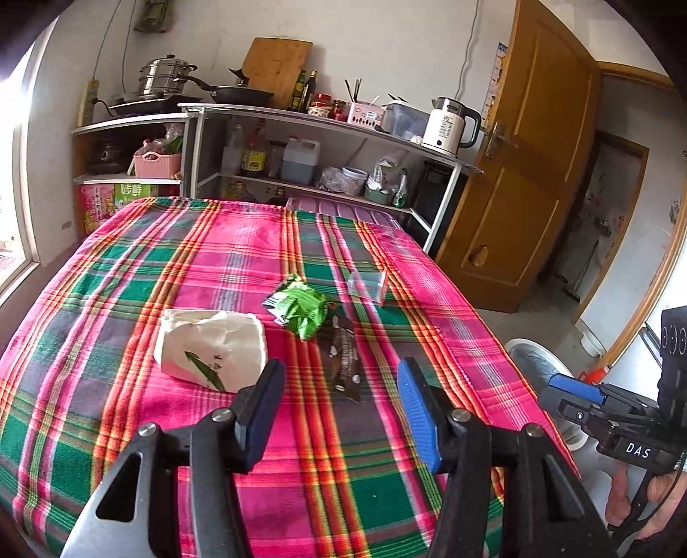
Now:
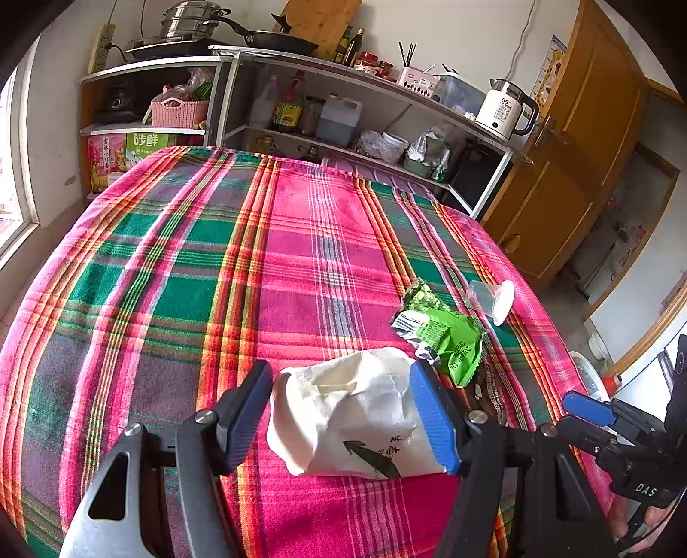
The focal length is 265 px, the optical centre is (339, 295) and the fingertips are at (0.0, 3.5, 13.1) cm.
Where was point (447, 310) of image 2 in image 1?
[303, 290]
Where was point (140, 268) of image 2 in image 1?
[114, 276]
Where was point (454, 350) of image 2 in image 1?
[301, 315]
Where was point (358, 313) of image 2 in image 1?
[243, 297]
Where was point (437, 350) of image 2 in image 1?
[287, 315]
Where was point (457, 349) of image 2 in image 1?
[305, 314]
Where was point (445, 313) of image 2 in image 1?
[299, 290]
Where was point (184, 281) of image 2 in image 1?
[138, 282]
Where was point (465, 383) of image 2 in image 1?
[308, 338]
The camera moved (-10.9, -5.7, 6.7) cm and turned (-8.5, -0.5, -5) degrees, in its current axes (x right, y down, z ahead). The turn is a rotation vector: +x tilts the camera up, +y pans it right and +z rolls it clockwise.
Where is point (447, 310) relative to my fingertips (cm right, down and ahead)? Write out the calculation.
Same point in image 1: (303, 290)
Lens distortion: small
With the camera's turn undone = (303, 290) rotated by (8.5, 0.5, 5) degrees = (307, 247)
Parallax in x = 307 - 447 = -140 px
Pixels from centre = 307 - 339 = -32 px
Depth = (focal length * move right - pixels from centre * move ahead) / parallax = (265 * (-10.9) - (-32) * 6.7) / (-140) = (-2888.5 - (-214.4)) / (-140) = -2674.1 / (-140) = 19.1 cm
Right of the camera: about 8.2 cm
Down from the camera: about 1.2 cm
Offset = (right, down, depth) - fingertips = (8.2, 1.2, 19.1) - (0.0, 3.5, 13.1) = (8.2, -2.3, 6.0) cm
Would closing now pinch that exact spot? no
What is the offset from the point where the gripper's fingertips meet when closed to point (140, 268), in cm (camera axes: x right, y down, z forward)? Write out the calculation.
Same point in image 1: (114, 276)
Lens distortion: too large to triangulate
Estimated depth: about 14.7 cm
Right of the camera: about -14.0 cm
Down from the camera: about -1.9 cm
Offset = (right, down, depth) - fingertips = (-14.0, -1.9, 14.7) - (0.0, 3.5, 13.1) = (-14.0, -5.4, 1.6) cm
Would closing now pinch that exact spot? no
